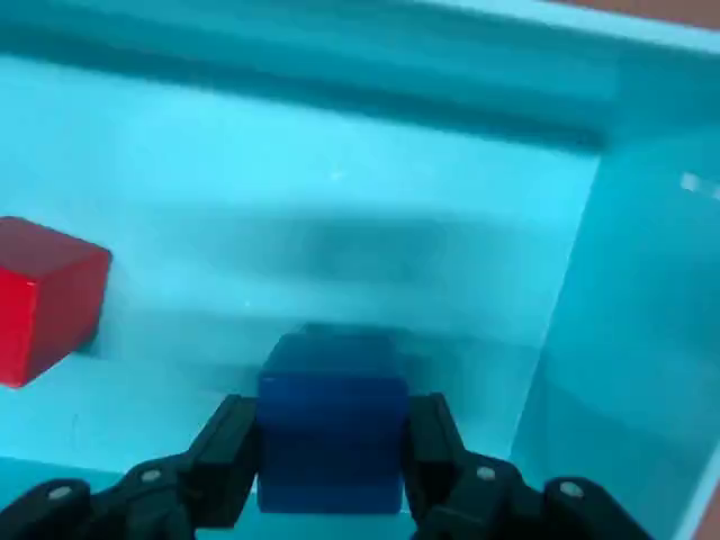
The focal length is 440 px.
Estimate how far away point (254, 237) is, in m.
0.20
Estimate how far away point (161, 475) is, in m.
0.10
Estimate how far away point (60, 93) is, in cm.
18.6
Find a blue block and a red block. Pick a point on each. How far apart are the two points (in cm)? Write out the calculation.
Blue block: pixel (333, 432), depth ≈ 12.6 cm
Red block: pixel (51, 297), depth ≈ 16.9 cm
Difference in the image plane ≈ 12.0 cm
Depth difference = 16.9 - 12.6 = 4.3 cm
Total distance = √(difference in the image plane² + depth difference²) = √(12.0² + 4.3²) = 12.7 cm
